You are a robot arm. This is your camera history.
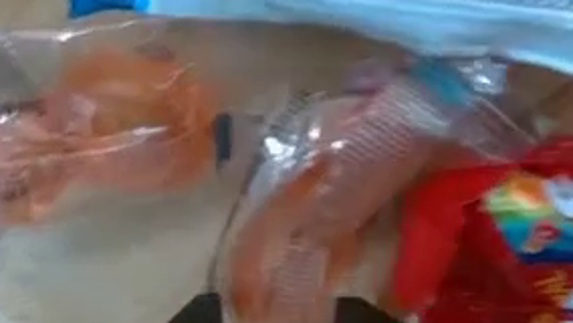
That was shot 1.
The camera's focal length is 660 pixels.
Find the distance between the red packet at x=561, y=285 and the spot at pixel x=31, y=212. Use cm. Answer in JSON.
{"value_cm": 8.4}

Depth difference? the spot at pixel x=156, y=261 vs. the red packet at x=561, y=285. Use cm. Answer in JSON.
{"value_cm": 2.1}

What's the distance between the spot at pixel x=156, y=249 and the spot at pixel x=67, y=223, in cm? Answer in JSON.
{"value_cm": 1.6}

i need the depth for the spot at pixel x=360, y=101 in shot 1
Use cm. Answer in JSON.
{"value_cm": 9.3}

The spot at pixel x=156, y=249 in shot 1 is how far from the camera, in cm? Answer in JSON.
{"value_cm": 11.6}

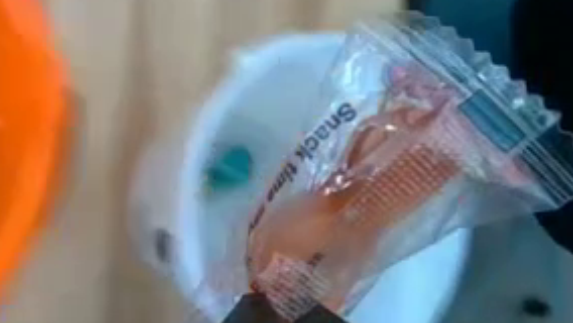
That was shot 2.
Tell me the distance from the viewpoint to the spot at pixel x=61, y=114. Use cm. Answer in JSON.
{"value_cm": 19.2}

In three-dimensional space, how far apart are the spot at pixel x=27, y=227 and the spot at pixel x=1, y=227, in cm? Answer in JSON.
{"value_cm": 0.9}

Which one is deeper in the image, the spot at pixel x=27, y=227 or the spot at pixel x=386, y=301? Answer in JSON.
{"value": "spot at pixel x=386, y=301"}

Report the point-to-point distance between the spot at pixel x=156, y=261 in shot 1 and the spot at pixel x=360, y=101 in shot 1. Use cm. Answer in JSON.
{"value_cm": 4.9}

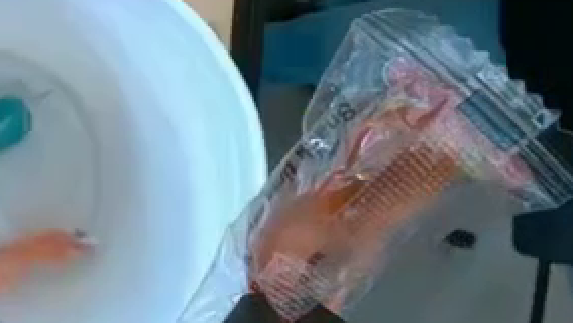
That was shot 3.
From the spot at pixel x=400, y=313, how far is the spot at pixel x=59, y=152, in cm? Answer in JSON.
{"value_cm": 145.2}

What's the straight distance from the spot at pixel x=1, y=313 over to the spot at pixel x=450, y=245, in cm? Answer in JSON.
{"value_cm": 157.5}

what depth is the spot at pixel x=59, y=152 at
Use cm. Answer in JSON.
{"value_cm": 29.6}

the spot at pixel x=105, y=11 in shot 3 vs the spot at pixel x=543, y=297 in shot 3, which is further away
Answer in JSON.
{"value": "spot at pixel x=543, y=297 in shot 3"}

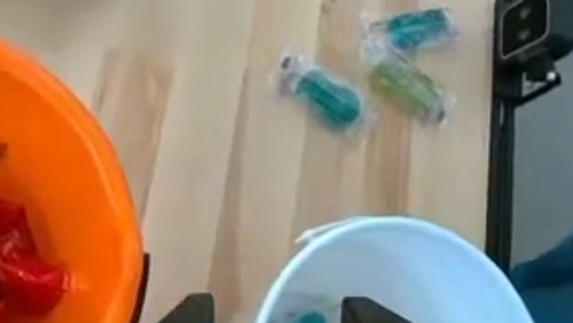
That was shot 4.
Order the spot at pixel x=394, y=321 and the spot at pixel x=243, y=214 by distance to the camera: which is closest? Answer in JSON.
{"value": "spot at pixel x=394, y=321"}

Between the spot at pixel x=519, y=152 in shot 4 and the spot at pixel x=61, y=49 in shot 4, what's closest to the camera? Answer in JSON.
{"value": "spot at pixel x=61, y=49 in shot 4"}

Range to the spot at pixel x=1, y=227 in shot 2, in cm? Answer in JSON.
{"value_cm": 19.2}

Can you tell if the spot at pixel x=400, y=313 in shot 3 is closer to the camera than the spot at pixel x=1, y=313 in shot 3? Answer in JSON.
{"value": false}

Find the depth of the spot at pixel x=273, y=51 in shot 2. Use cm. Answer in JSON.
{"value_cm": 26.2}

